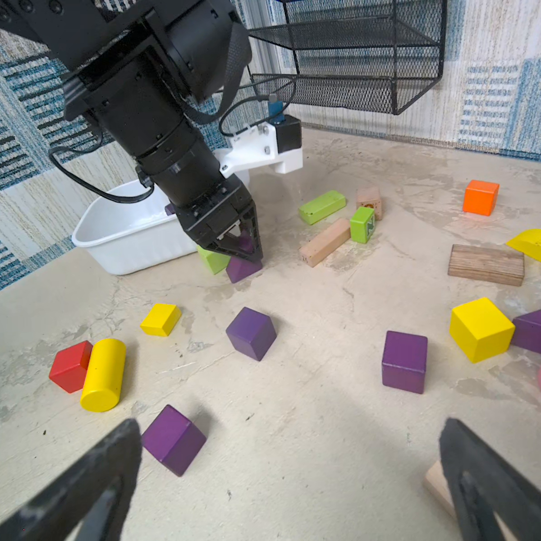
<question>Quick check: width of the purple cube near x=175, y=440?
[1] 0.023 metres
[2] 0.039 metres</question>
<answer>2</answer>
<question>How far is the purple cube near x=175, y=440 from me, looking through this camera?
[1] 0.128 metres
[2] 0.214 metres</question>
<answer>2</answer>
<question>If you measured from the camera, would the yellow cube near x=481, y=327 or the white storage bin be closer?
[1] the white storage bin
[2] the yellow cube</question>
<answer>2</answer>
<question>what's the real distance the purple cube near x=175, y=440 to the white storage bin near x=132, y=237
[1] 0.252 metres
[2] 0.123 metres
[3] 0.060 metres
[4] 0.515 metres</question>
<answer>1</answer>
